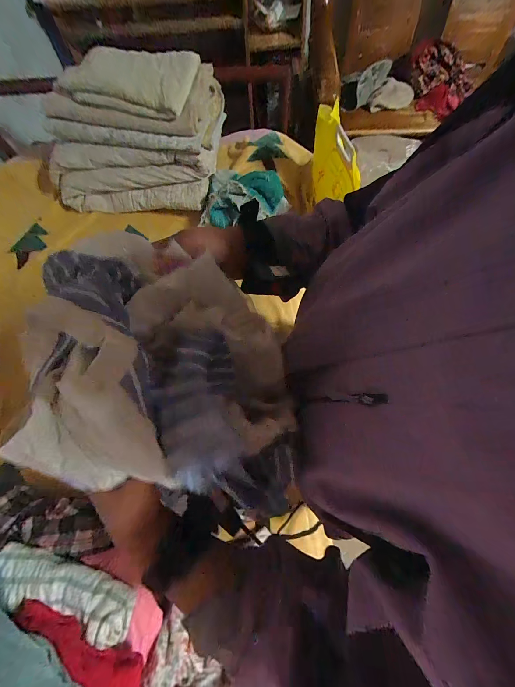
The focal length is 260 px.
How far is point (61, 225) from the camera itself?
2.554 ft

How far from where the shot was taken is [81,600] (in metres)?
0.38

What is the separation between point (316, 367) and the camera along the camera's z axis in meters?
0.24

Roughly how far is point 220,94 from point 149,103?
20.7cm

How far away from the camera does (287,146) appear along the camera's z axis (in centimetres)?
76.9

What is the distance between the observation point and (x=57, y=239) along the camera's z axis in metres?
0.77

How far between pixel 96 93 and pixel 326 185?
0.59 metres

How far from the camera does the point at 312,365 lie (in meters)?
0.24

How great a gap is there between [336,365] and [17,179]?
3.636 ft

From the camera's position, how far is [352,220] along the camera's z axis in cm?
29.9

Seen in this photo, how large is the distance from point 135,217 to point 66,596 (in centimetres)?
84.0

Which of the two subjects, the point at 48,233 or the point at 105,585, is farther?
the point at 48,233

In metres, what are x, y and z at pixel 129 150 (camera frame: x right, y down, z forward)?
(-0.322, -0.487, 0.667)

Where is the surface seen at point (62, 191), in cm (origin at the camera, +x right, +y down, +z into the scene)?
(-55.0, -43.0, 74.6)

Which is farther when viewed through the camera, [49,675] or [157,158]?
[157,158]

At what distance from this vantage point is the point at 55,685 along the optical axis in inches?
12.16

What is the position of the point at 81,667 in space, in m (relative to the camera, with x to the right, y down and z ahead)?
(-0.221, 0.406, 0.331)

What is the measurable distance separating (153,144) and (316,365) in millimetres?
723

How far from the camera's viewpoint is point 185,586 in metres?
0.24

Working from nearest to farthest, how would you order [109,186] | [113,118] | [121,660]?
[121,660] < [113,118] < [109,186]

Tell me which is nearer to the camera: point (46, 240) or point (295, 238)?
point (295, 238)

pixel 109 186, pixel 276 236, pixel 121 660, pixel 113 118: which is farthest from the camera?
pixel 109 186

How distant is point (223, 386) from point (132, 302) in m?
0.10
